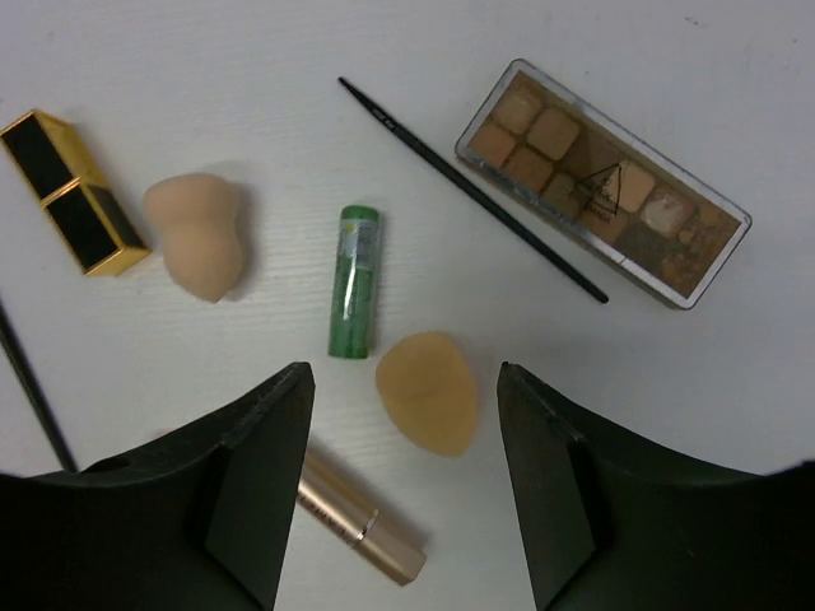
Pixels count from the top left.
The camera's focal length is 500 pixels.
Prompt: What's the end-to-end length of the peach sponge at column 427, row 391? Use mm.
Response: 57 mm.

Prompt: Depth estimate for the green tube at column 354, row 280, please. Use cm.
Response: 21.8 cm.

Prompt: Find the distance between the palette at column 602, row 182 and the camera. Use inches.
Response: 8.7 in.

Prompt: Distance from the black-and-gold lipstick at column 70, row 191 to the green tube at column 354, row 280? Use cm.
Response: 13.0 cm.

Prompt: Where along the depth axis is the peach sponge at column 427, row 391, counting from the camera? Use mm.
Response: 203 mm.

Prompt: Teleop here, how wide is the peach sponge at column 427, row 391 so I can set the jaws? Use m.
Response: 0.039 m.

